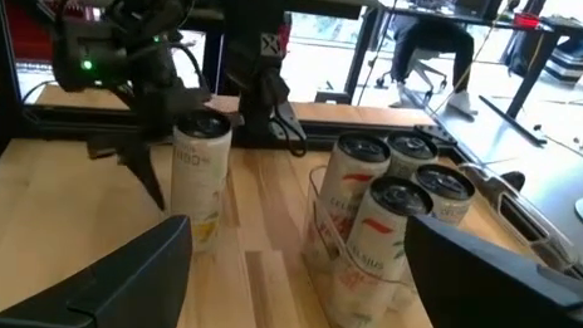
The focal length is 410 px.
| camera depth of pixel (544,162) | 290.1 cm |
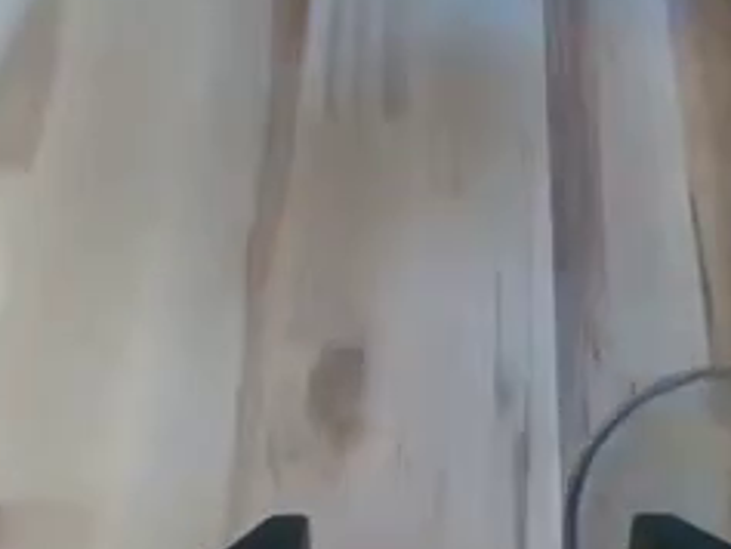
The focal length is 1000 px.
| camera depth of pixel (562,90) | 35.7 cm |
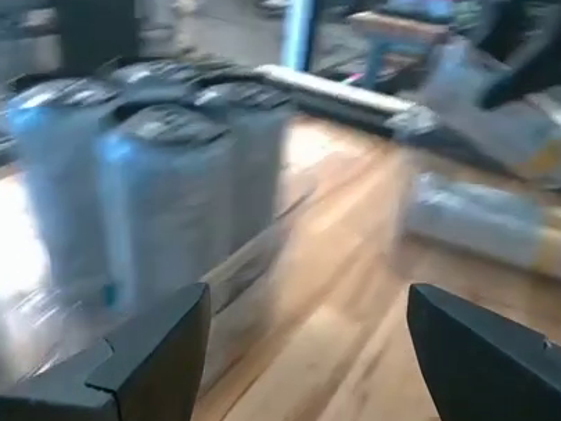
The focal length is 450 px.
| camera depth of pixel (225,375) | 27.2 cm |
